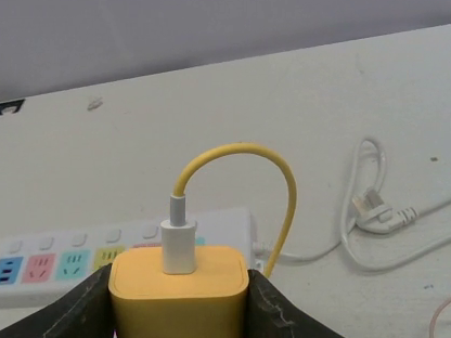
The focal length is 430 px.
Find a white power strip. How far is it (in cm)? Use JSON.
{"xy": [38, 267], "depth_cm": 45.4}
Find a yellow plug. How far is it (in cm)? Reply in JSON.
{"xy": [180, 323], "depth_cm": 12.6}
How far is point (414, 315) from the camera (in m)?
0.341
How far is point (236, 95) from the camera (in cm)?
55.8
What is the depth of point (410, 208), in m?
0.382
